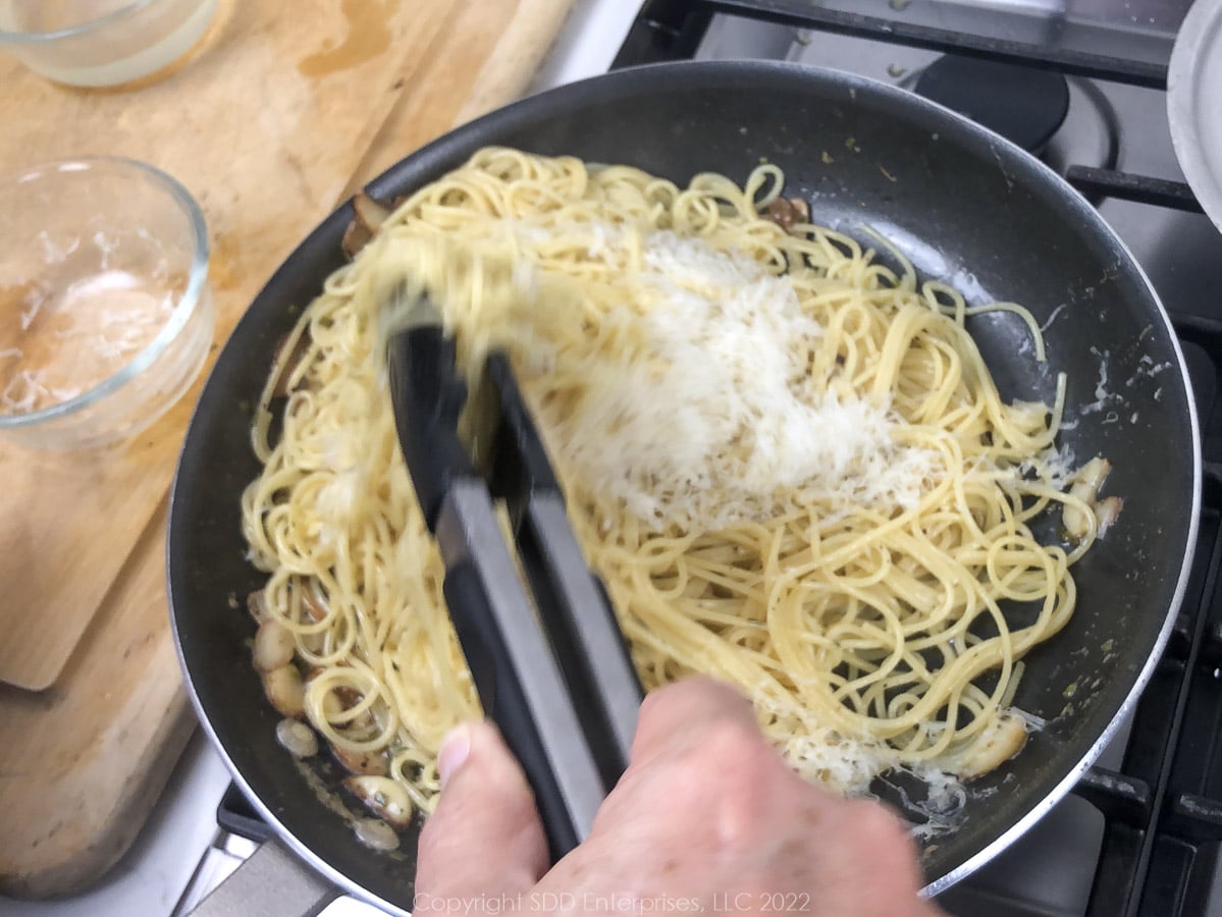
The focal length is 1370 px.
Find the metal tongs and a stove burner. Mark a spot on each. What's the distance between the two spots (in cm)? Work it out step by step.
Metal tongs: pixel (484, 586), depth ≈ 34.4 cm
Stove burner: pixel (1000, 97), depth ≈ 51.3 cm
Offset in the image plane ≈ 24.4 cm
Depth offset = 51.3 - 34.4 = 16.9 cm
Total distance = sqrt(offset in the image plane^2 + depth offset^2) = sqrt(24.4^2 + 16.9^2) = 29.7 cm
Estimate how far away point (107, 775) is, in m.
0.438
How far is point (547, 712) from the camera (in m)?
0.327
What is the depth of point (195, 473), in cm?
45.5
